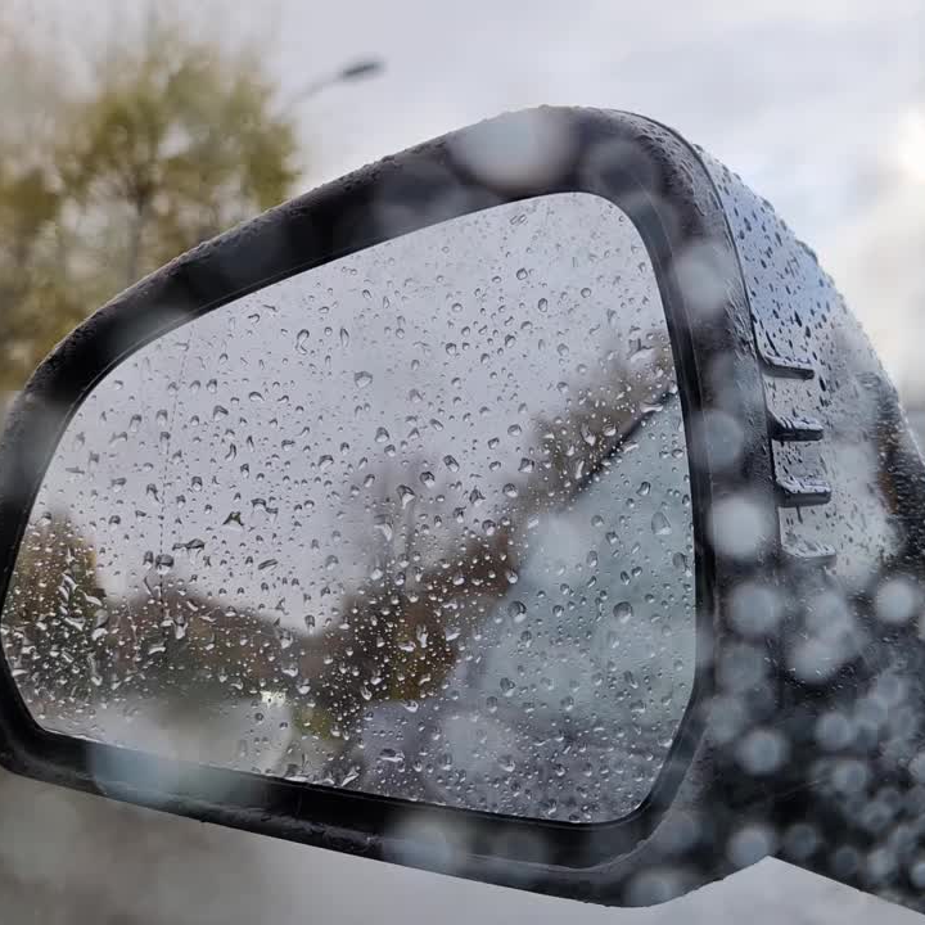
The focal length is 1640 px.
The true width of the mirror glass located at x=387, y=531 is 17.6 centimetres.
